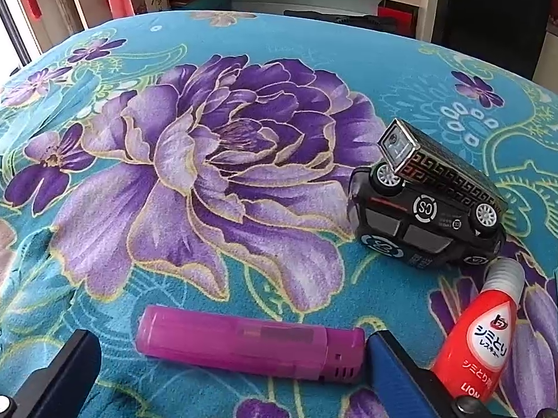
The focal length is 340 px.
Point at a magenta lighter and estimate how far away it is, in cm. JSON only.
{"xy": [177, 334], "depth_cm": 11.3}
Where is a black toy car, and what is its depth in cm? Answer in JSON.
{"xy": [409, 221], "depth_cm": 11.6}
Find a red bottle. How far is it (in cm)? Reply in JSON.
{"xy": [471, 360], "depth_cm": 8.9}
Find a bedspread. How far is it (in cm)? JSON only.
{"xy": [174, 158], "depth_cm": 18.2}
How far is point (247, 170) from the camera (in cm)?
17.2
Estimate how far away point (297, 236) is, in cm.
14.5
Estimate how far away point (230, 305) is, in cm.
13.0
